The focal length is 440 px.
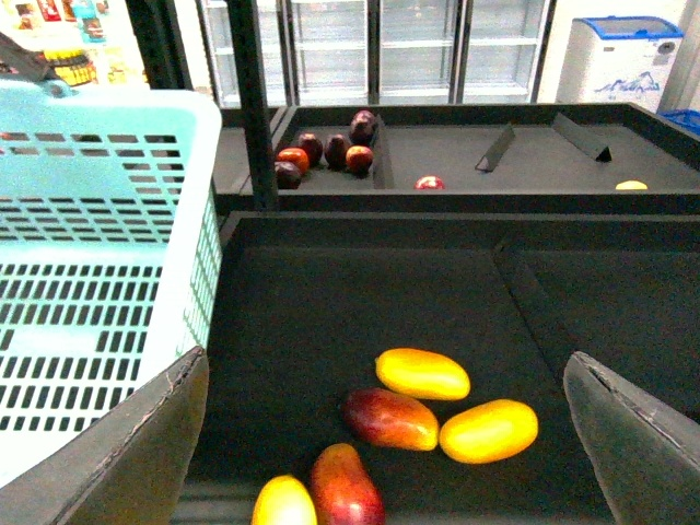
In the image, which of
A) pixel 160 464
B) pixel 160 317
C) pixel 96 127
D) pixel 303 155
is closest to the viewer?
pixel 160 464

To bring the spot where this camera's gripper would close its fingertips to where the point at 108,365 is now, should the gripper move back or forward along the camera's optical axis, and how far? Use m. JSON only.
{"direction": "forward", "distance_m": 0.326}

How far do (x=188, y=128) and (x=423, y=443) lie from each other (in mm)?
412

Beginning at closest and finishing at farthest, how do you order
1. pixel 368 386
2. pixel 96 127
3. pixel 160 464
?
pixel 160 464 → pixel 96 127 → pixel 368 386

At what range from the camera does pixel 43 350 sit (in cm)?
42.4

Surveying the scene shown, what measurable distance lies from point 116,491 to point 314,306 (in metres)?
0.676

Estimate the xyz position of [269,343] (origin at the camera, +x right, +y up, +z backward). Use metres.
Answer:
(-0.123, -0.116, -0.662)

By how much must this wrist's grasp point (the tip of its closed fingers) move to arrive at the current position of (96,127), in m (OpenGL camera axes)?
(-0.219, 0.139, -0.259)

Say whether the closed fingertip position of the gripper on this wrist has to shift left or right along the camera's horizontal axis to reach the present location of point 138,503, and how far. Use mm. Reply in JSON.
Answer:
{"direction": "left", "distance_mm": 44}

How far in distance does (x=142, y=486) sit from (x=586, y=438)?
0.087 m

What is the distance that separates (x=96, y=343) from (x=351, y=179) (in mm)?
756

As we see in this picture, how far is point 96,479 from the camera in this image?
2.48 inches

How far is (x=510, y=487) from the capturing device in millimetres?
472

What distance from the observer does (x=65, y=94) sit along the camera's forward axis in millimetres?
342

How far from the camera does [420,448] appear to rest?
0.506m

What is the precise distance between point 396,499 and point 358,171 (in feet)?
2.612

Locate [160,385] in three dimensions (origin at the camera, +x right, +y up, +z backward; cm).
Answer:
(-3.6, -2.2, -8.2)

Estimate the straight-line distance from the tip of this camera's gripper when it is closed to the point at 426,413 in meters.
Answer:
0.456

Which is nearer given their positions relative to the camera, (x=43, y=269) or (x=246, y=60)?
(x=43, y=269)

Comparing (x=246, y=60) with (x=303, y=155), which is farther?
(x=303, y=155)

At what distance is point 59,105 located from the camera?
1.131 ft

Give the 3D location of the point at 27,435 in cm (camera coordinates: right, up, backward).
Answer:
(-28.3, -14.8, -37.8)

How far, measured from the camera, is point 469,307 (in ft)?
2.398

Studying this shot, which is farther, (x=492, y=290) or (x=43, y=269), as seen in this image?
(x=492, y=290)

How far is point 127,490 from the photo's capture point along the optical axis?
7.0 centimetres

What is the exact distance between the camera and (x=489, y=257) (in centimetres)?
85.7

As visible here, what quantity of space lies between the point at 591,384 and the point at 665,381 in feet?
2.108
